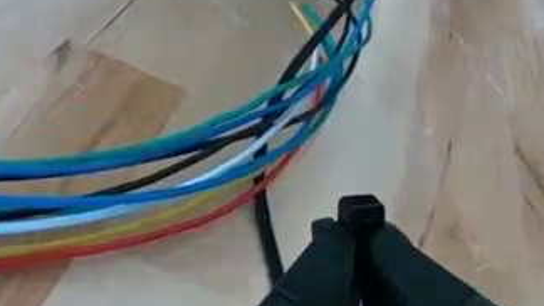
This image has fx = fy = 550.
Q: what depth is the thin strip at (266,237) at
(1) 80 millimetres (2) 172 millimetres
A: 2
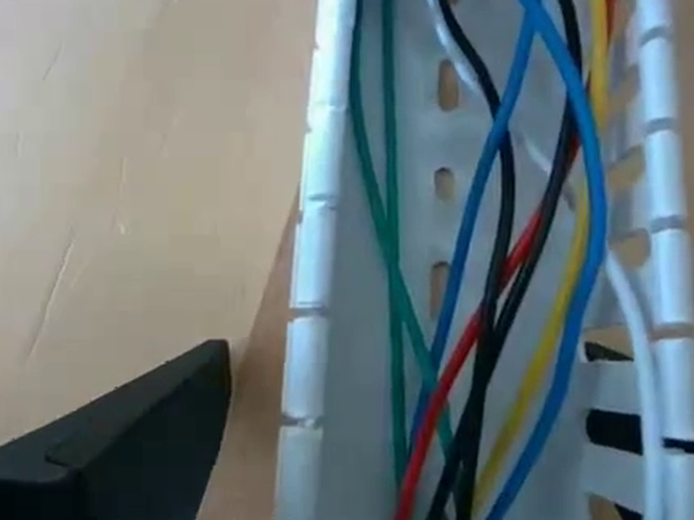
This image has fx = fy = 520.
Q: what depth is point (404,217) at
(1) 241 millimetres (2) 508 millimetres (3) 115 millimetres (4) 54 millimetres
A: 3
